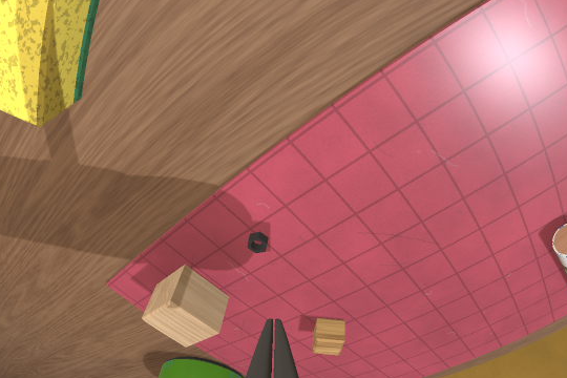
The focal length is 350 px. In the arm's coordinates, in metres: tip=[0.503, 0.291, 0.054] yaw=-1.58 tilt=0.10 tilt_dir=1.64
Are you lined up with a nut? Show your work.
Nut: at (255, 246)
Where the gripper would land: (285, 245)
Error right in the picture ≈ -0.016 m
Error up in the picture ≈ 0.001 m
Picture right, in the arm's axes = (cos(yaw), sin(yaw)) = (cos(-1.58), sin(-1.58)) = (-0.009, -1.000)
Picture up, in the arm's axes = (-sin(yaw), cos(yaw)) = (1.000, -0.009)
Move = error right · picture right + error up · picture up = -0.016 · (-0.009, -1.000) + 0.001 · (1.000, -0.009) = (0.001, 0.016) m
New position = tip + move = (0.503, 0.291) + (0.001, 0.016) = (0.504, 0.307) m
Length of the move = √(0.001² + 0.016²) = 0.016 m
Lined up (within 0.02 m)? 0.016 < 0.02, so yes
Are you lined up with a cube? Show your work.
Cube: at (329, 336)
Where the gripper would land: (285, 245)
Error right in the picture ≈ 0.029 m
Error up in the picture ≈ -0.060 m
Picture right, in the arm's axes = (cos(yaw), sin(yaw)) = (cos(-1.58), sin(-1.58)) = (-0.009, -1.000)
Picture up, in the arm's axes = (-sin(yaw), cos(yaw)) = (1.000, -0.009)
Move = error right · picture right + error up · picture up = 0.029 · (-0.009, -1.000) + (-0.060) · (1.000, -0.009) = (-0.060, -0.028) m
New position = tip + move = (0.503, 0.291) + (-0.060, -0.028) = (0.443, 0.263) m
Length of the move = √((-0.060)² + (-0.028)²) = 0.066 m
Lined up (within 0.02 m)? 0.066 ≥ 0.02, so no
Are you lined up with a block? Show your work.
Block: at (186, 307)
Where the gripper would land: (285, 245)
Error right in the picture ≈ -0.052 m
Error up in the picture ≈ -0.026 m
Picture right, in the arm's axes = (cos(yaw), sin(yaw)) = (cos(-1.58), sin(-1.58)) = (-0.009, -1.000)
Picture up, in the arm's axes = (-sin(yaw), cos(yaw)) = (1.000, -0.009)
Move = error right · picture right + error up · picture up = -0.052 · (-0.009, -1.000) + (-0.026) · (1.000, -0.009) = (-0.026, 0.052) m
New position = tip + move = (0.503, 0.291) + (-0.026, 0.052) = (0.477, 0.343) m
Length of the move = √((-0.026)² + 0.052²) = 0.058 m
Lined up (within 0.02 m)? 0.058 ≥ 0.02, so no
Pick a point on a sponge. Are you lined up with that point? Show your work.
Sponge: at (27, 35)
Where the gripper would land: (285, 245)
Error right in the picture ≈ -0.092 m
Error up in the picture ≈ 0.118 m
Picture right, in the arm's axes = (cos(yaw), sin(yaw)) = (cos(-1.58), sin(-1.58)) = (-0.009, -1.000)
Picture up, in the arm's axes = (-sin(yaw), cos(yaw)) = (1.000, -0.009)
Move = error right · picture right + error up · picture up = -0.092 · (-0.009, -1.000) + 0.118 · (1.000, -0.009) = (0.119, 0.091) m
New position = tip + move = (0.503, 0.291) + (0.119, 0.091) = (0.622, 0.382) m
Length of the move = √(0.119² + 0.091²) = 0.150 m
Lined up (within 0.02 m)? 0.150 ≥ 0.02, so no
